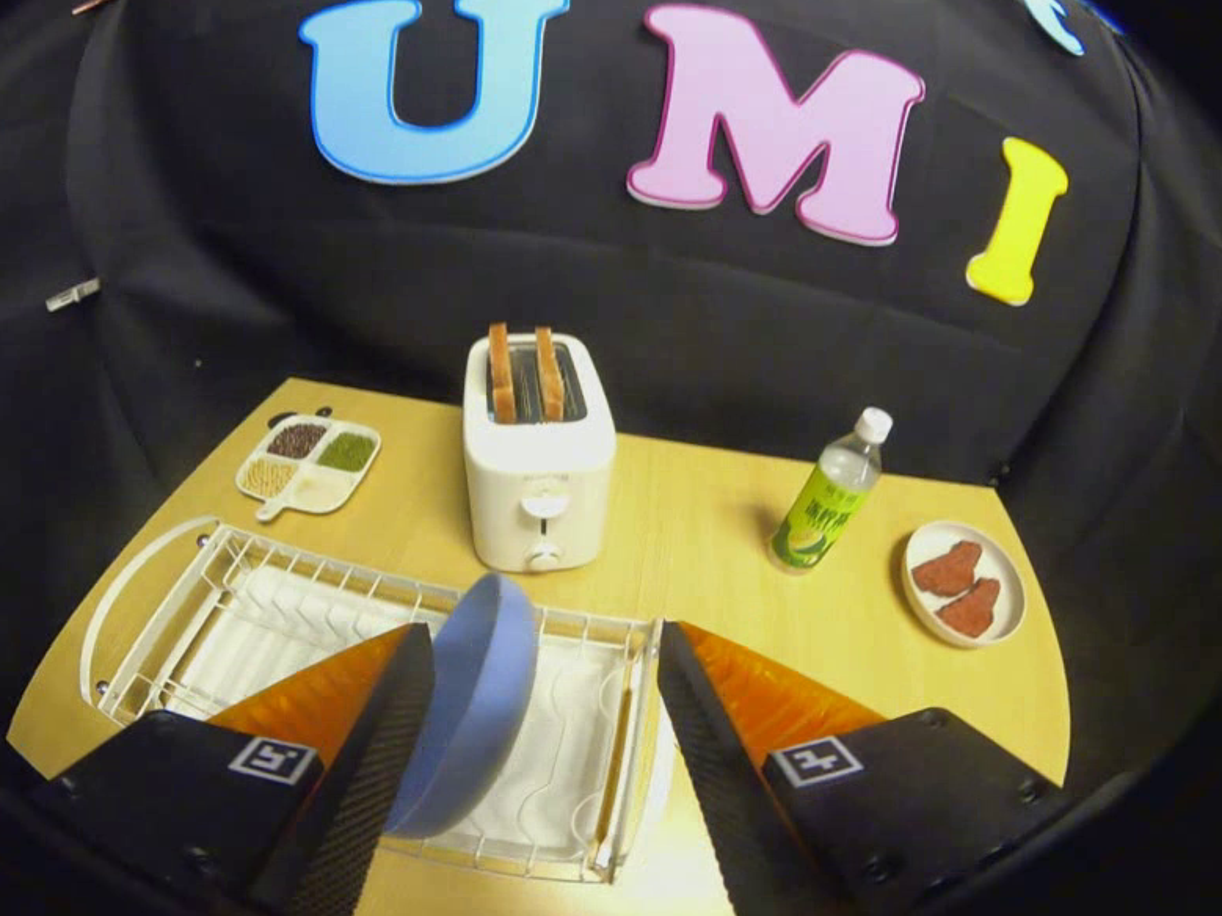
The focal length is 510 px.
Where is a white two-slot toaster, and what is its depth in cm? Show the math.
Position in the image: (538, 471)
Opposite edges: (463, 449), (615, 449)
Size in pixels = 615 − 463 = 152 px
Real size ≈ 11.9 cm
Distance from the camera = focal length × real size / size in pixels = 510 × 11.9 / 152 = 39.9 cm
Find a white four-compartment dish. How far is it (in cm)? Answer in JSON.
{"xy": [306, 465], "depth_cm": 55.8}
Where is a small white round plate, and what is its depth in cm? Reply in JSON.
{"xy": [963, 584], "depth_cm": 43.5}
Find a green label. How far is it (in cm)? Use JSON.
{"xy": [825, 499], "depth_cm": 42.1}
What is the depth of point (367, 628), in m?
0.399
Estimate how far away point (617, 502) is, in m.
0.561
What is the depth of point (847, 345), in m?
0.623
